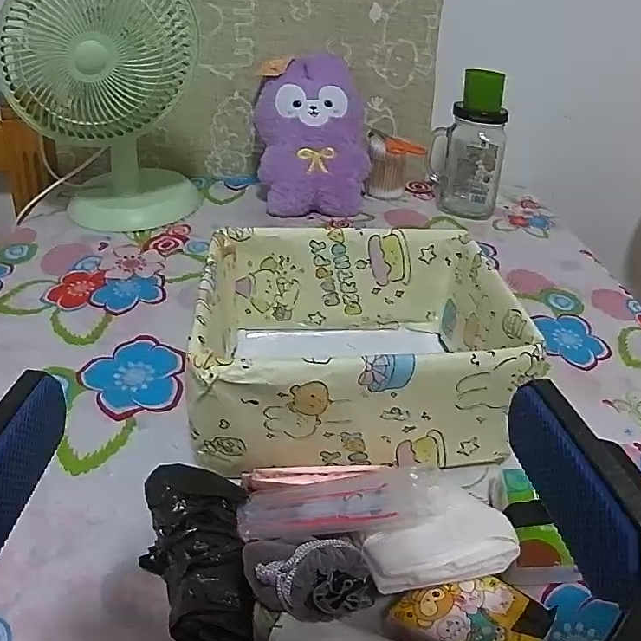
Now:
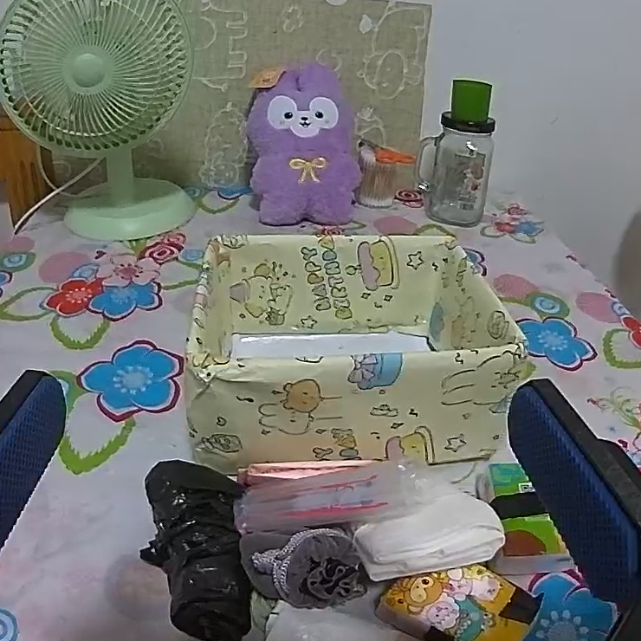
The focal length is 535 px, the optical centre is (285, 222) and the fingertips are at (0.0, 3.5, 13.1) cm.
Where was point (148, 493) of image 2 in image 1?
[148, 498]
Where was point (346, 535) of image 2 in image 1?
[354, 546]
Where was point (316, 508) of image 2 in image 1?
[323, 517]
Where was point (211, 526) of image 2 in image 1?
[213, 534]
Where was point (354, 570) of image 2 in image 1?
[362, 583]
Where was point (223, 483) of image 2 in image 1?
[225, 488]
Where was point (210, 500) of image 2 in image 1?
[212, 506]
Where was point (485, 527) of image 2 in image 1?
[499, 538]
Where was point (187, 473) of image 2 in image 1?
[188, 478]
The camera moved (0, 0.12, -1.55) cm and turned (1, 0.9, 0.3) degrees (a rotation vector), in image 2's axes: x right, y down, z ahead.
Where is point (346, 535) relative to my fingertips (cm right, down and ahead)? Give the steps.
Same point in image 1: (354, 546)
Lens distortion: too large to triangulate
Estimated depth ≈ 22.7 cm
Right of the camera ≈ 2.9 cm
Down from the camera ≈ 15.2 cm
Offset = (right, down, depth) - fingertips = (2.9, 15.2, 22.7) - (0.0, 3.5, 13.1) = (2.9, 11.7, 9.6) cm
Between the fingers? no
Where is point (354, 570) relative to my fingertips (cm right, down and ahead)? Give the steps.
Same point in image 1: (362, 583)
Lens distortion: too large to triangulate
Estimated depth ≈ 20.9 cm
Right of the camera ≈ 3.2 cm
Down from the camera ≈ 16.2 cm
Offset = (right, down, depth) - fingertips = (3.2, 16.2, 20.9) - (0.0, 3.5, 13.1) = (3.2, 12.7, 7.8) cm
Between the fingers? no
